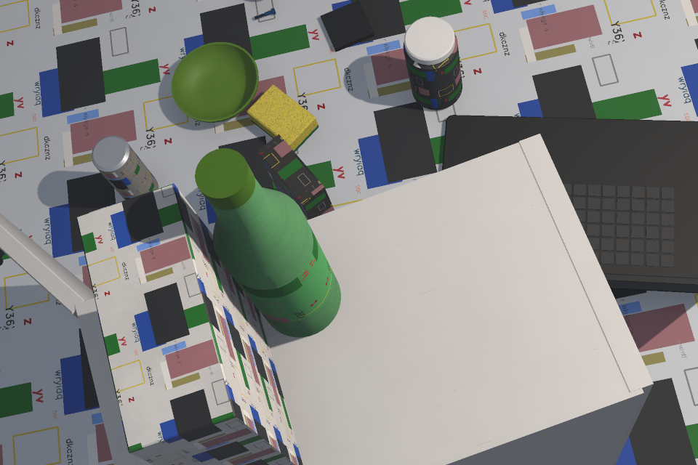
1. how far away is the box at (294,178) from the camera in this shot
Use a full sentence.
The photo places the box at (294,178) at a depth of 136 cm.
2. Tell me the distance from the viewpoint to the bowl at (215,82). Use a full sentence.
Measured from the camera, the bowl at (215,82) is 163 cm away.
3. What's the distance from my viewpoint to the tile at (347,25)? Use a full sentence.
The tile at (347,25) sits 163 cm from the camera.
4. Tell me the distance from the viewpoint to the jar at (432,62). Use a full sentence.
Looking through the camera, the jar at (432,62) is about 144 cm away.
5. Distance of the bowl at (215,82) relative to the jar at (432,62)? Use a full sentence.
From the jar at (432,62) to the bowl at (215,82) it is 36 cm.
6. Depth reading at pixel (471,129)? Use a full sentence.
The distance between the lens and pixel (471,129) is 153 cm.
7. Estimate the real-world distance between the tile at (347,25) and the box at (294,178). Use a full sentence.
From the tile at (347,25) to the box at (294,178) it is 36 cm.
